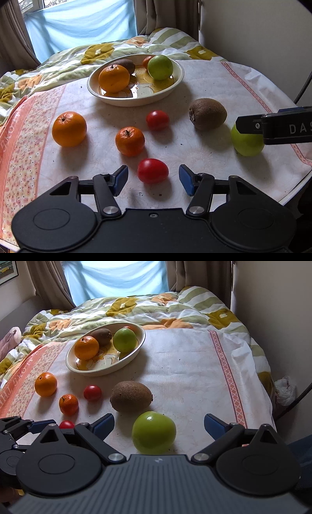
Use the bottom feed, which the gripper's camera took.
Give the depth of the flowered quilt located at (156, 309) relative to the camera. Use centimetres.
The depth is 80.9 centimetres.
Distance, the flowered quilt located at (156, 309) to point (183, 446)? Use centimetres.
81.6 centimetres or so.
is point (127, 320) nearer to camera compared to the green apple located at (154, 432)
nope
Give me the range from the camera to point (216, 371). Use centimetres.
26.7 centimetres, roughly.
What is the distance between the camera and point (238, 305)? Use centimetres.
I'd estimate 99.5 centimetres.
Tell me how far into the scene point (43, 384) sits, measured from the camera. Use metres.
It's about 0.238 metres away.
